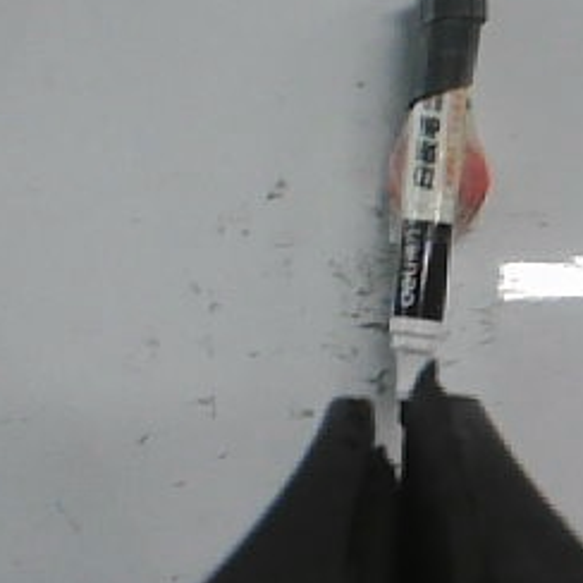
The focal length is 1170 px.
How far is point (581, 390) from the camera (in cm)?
34.5
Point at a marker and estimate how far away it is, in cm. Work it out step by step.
Position in the image: (438, 173)
Endpoints: (390, 173), (486, 173)
Size in the image = 486 - 390 = 96 px
Physical size ~ 2.8 cm
Depth = focal length * physical size / size in the image = 1170 * 2.8 / 96 = 34.1 cm
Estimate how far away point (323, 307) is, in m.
0.348
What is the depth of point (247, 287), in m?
0.349
